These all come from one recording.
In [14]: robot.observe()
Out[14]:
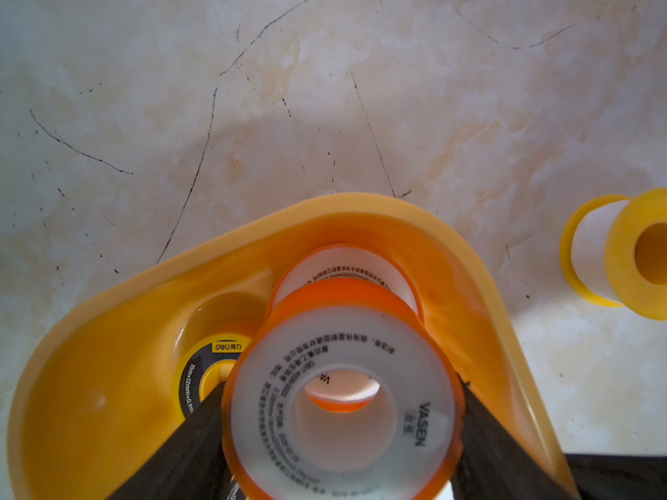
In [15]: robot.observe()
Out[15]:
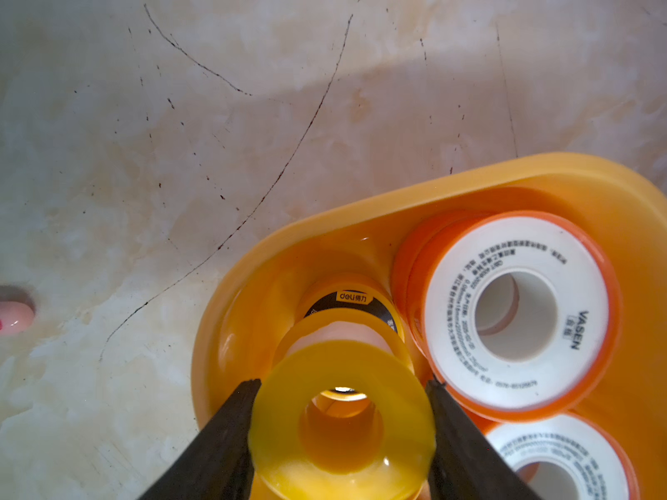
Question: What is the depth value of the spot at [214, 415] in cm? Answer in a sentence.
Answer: The spot at [214, 415] sits about 8.0 centimetres away.

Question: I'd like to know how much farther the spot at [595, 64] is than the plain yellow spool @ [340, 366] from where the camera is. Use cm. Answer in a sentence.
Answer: The spot at [595, 64] is farther by 5.1 centimetres.

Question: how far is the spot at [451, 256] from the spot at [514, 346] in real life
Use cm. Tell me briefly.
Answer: roughly 4.1 centimetres

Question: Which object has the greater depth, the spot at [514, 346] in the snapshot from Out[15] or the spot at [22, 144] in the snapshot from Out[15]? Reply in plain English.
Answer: Looks like the spot at [22, 144] in the snapshot from Out[15].

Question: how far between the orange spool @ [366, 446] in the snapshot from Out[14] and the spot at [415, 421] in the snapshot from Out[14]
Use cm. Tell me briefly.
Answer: 1.8 centimetres

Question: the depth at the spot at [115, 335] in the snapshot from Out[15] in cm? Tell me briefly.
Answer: Maybe 14.7 centimetres.

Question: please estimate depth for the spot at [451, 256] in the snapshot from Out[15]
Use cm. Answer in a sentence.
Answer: Its depth is about 9.7 centimetres.

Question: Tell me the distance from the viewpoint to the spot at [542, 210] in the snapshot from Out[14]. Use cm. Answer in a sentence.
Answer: I'd say 14.3 centimetres.

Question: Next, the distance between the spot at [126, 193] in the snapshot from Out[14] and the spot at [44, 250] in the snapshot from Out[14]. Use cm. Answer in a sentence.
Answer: I'd say 5.2 centimetres.

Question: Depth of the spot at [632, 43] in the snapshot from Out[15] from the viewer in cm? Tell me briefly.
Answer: Roughly 13.2 centimetres from the viewpoint.

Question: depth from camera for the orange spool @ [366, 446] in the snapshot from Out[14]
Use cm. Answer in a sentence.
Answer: I'd say 8.9 centimetres.

